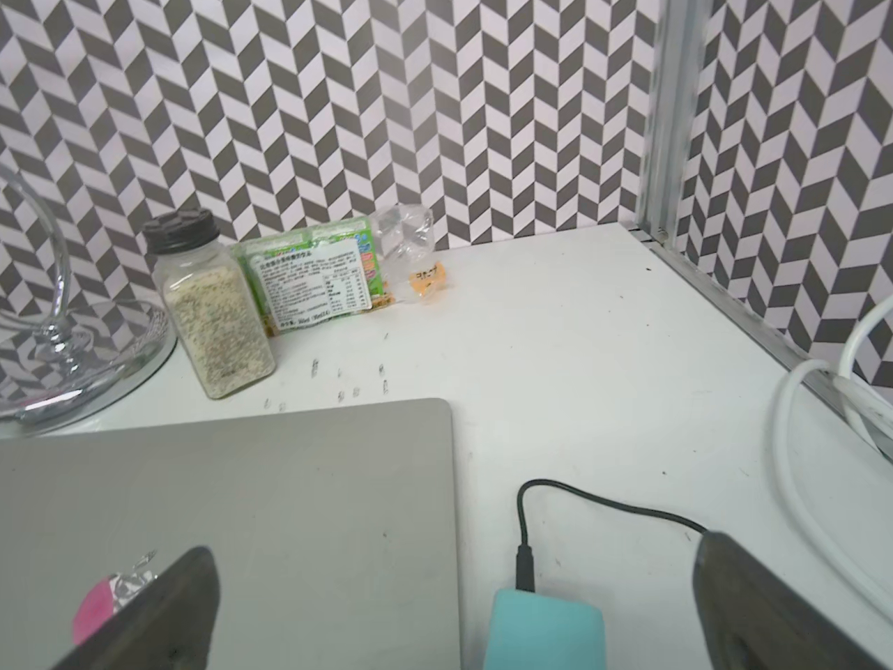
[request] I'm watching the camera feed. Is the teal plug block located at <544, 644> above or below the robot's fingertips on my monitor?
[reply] In the photo, the teal plug block located at <544, 644> is below the robot's fingertips.
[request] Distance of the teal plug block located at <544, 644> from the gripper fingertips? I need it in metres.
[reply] 0.102 m away.
